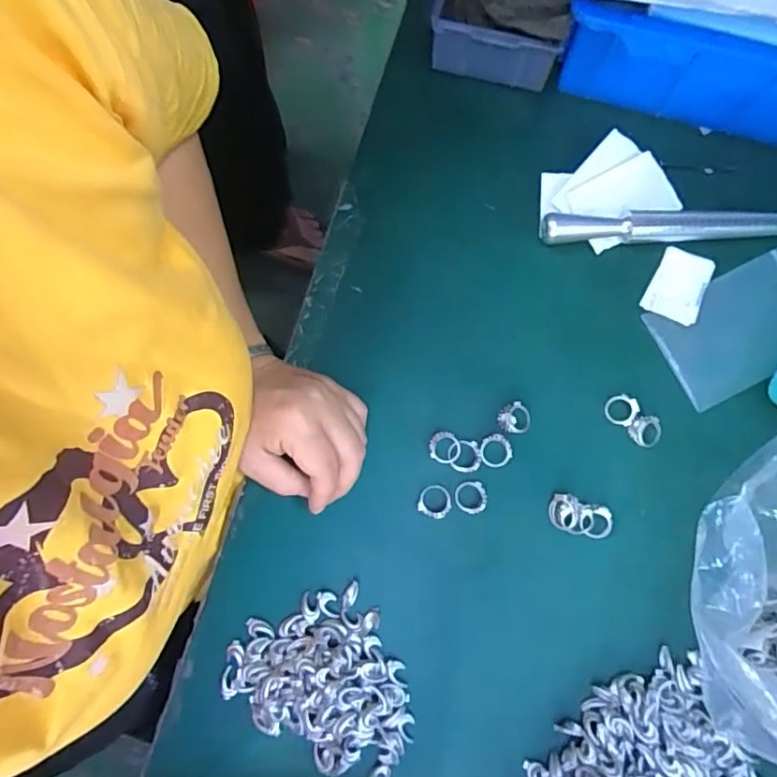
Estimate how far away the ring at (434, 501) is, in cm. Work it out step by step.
Opposite edges: (417, 502), (451, 502)
Actual span ≈ 2.4 cm
Span in the image = 451 − 417 = 34 px
Focal length ≈ 560 px
Depth = focal length × actual span ÷ span in the image = 560 × 2.4 ÷ 34 = 39.5 cm
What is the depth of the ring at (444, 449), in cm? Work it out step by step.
Opposite edges: (444, 431), (444, 464)
Actual span ≈ 2.3 cm
Span in the image = 464 − 431 = 33 px
Depth = focal length × actual span ÷ span in the image = 560 × 2.3 ÷ 33 = 39.0 cm
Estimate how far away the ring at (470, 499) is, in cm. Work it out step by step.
Opposite edges: (470, 481), (470, 514)
Actual span ≈ 2.3 cm
Span in the image = 514 − 481 = 33 px
Depth = focal length × actual span ÷ span in the image = 560 × 2.3 ÷ 33 = 39.0 cm
